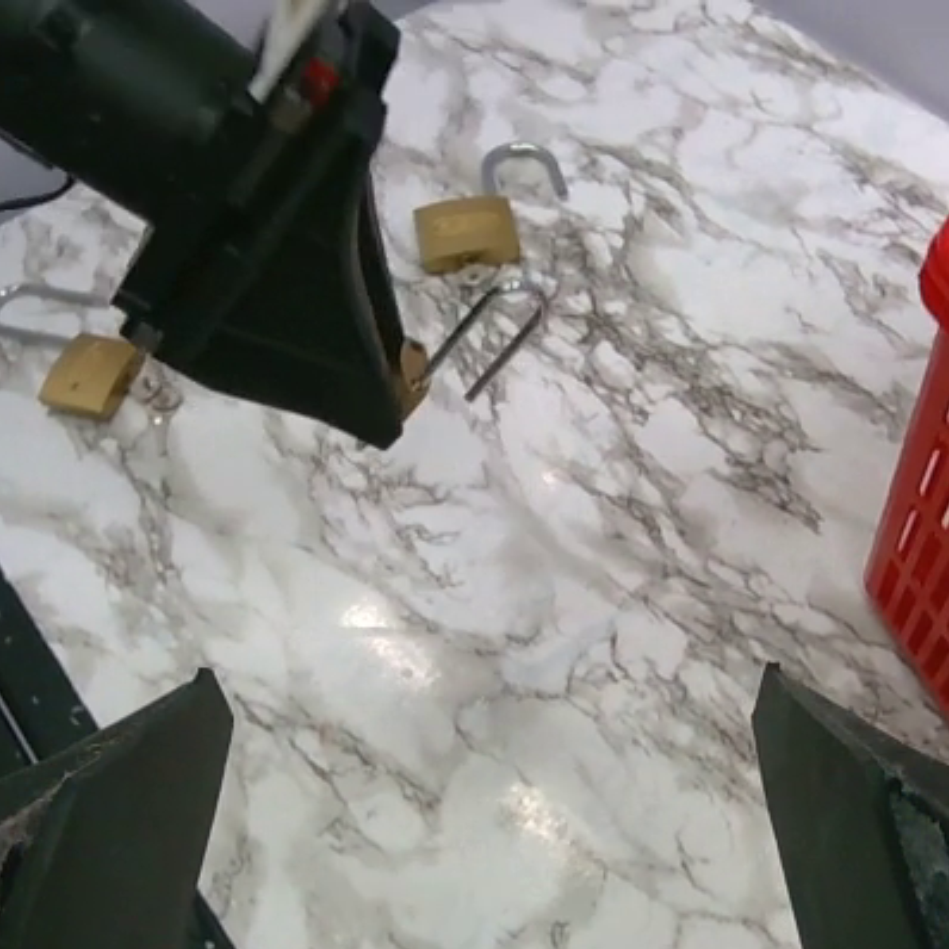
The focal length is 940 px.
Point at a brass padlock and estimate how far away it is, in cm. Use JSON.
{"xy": [463, 232], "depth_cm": 62.2}
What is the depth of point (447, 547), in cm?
53.4
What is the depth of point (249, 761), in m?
0.48
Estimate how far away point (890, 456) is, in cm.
55.3
